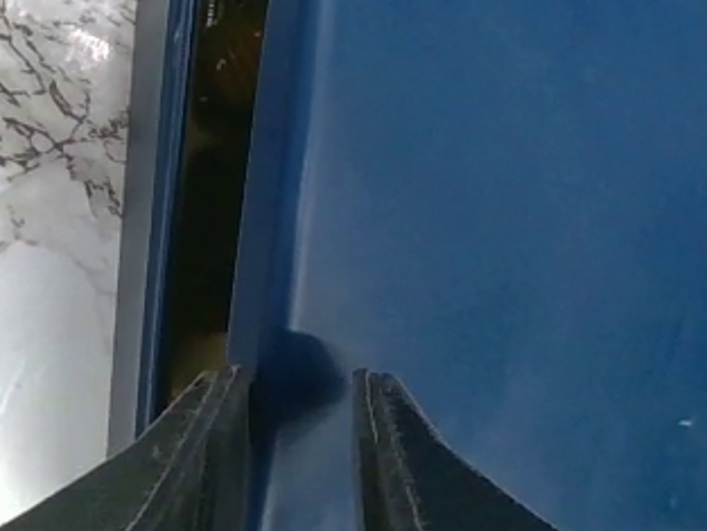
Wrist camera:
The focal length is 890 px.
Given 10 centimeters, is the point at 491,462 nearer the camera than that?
no

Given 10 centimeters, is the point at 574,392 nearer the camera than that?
no

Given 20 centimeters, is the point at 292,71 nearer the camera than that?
yes

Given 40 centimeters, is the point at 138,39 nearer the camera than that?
yes

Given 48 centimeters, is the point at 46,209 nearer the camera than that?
yes

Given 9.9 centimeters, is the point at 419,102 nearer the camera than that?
no

